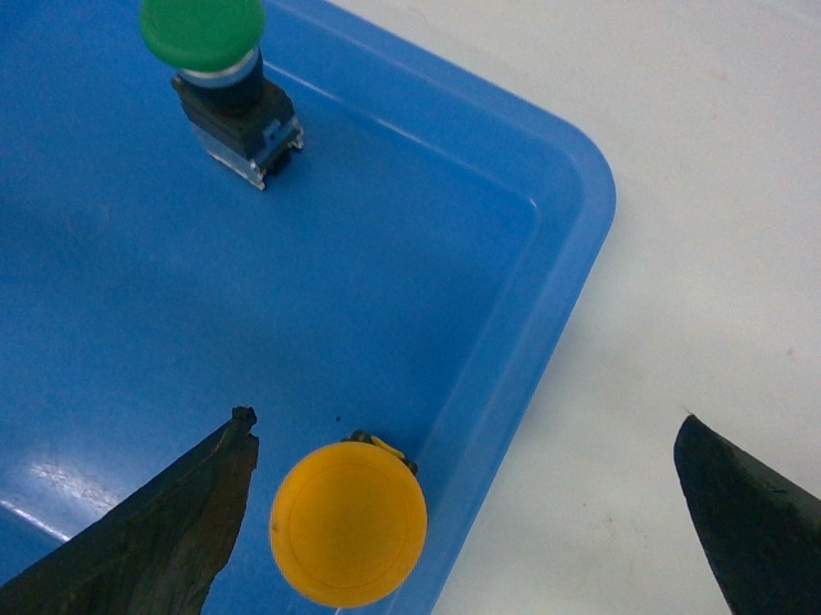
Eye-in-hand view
**With a horizontal ruler's zero at the left edge of the photo, which has the larger reading, the green button @ (x=195, y=35) or the yellow button @ (x=349, y=515)?**
The yellow button.

**Suppose the robot picks up the yellow button @ (x=349, y=515), then the green button @ (x=195, y=35). Which way does its hand move between the picks, left or right?**
Left.

